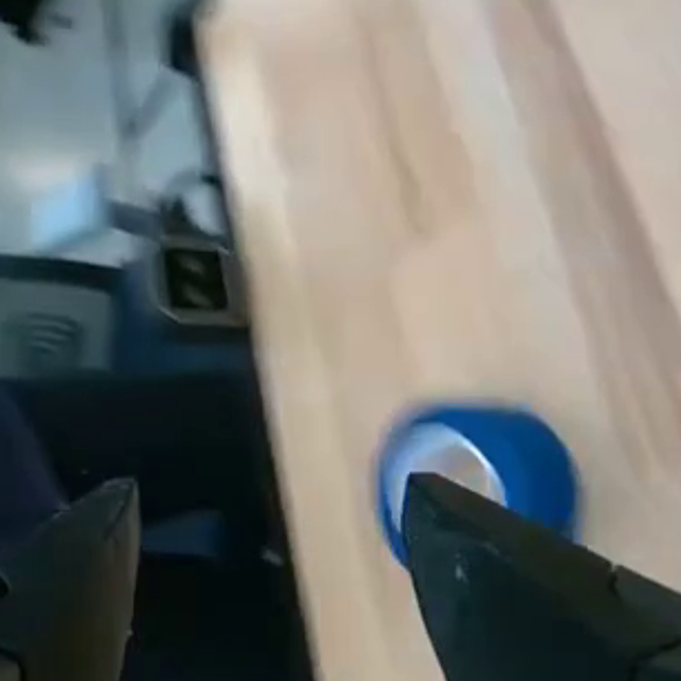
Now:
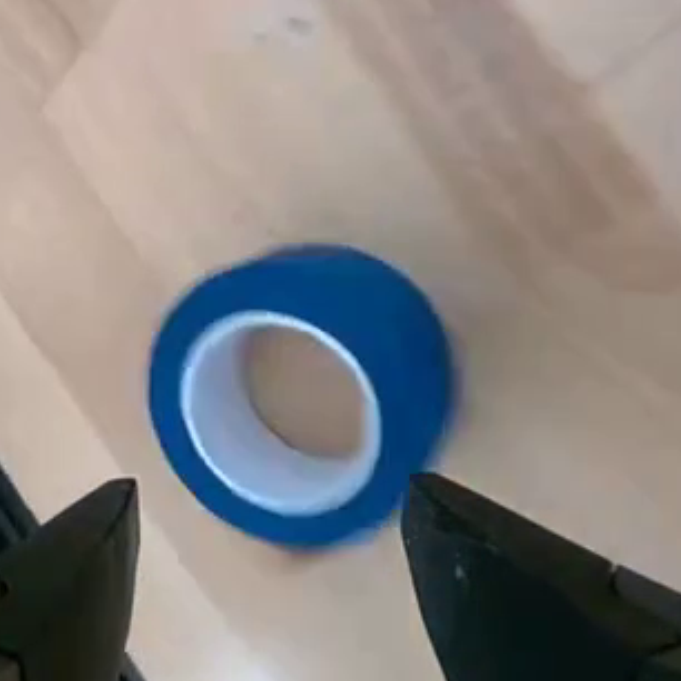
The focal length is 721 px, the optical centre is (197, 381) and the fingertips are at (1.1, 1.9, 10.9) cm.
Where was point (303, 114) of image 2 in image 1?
[533, 324]
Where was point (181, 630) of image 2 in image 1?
[358, 647]
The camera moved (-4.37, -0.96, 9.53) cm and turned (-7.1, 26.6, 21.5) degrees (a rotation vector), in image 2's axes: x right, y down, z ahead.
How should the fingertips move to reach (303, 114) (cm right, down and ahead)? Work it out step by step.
Same point in image 1: (533, 324)
Lens distortion: small
Without the rotation = (533, 324) rotated by (7.1, -26.6, -21.5) degrees = (130, 190)
Disparity in x = 130 - 303 = -173 px
Pixels from centre = 130 - 197 = -67 px
Depth = (focal length * move right - pixels from centre * move ahead) / disparity = (721 * (-4.37) - (-67) * 9.53) / (-173) = (-3150.77 - (-638.51)) / (-173) = -2512.26 / (-173) = 14.5 cm
Right of the camera = (x - centre x) * depth / focal length = (303 - 197) * 14.5 / 721 = 2.1 cm
Down from the camera = (y - centre y) * depth / focal length = (114 - 381) * 14.5 / 721 = -5.4 cm
Offset = (right, down, depth) - fingertips = (2.1, -5.4, 14.5) - (1.1, 1.9, 10.9) = (1.0, -7.3, 3.6) cm
Between the fingers? no
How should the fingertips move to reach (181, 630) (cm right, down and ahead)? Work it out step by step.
Same point in image 1: (358, 647)
Lens distortion: small
Without the rotation = (358, 647) rotated by (7.1, -26.6, -21.5) degrees = (92, 534)
Disparity in y = 534 - 630 = -96 px
Pixels from centre = 534 - 381 = 153 px
Depth = (focal length * move down - pixels from centre * move ahead) / disparity = (721 * (-0.96) - 153 * 9.53) / (-96) = (-692.16 - 1458.09) / (-96) = -2150.25 / (-96) = 22.4 cm
Right of the camera = (x - centre x) * depth / focal length = (181 - 197) * 22.4 / 721 = -0.5 cm
Down from the camera = (y - centre y) * depth / focal length = (630 - 381) * 22.4 / 721 = 7.7 cm
Offset = (right, down, depth) - fingertips = (-0.5, 7.7, 22.4) - (1.1, 1.9, 10.9) = (-1.6, 5.8, 11.5) cm
Between the fingers? no
